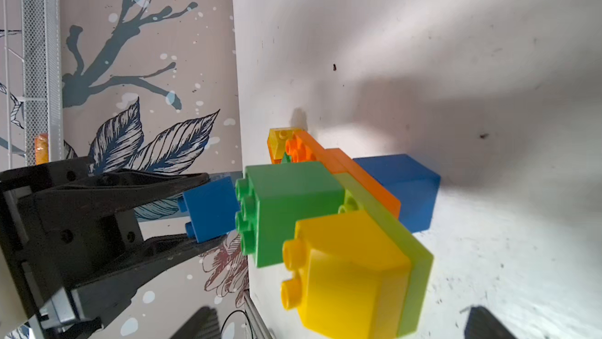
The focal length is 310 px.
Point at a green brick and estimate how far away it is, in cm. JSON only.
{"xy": [284, 192], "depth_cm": 12.6}
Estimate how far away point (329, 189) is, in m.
0.130
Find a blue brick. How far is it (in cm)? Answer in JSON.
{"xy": [208, 201], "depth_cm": 17.9}
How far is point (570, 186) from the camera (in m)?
0.109
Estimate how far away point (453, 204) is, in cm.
15.5
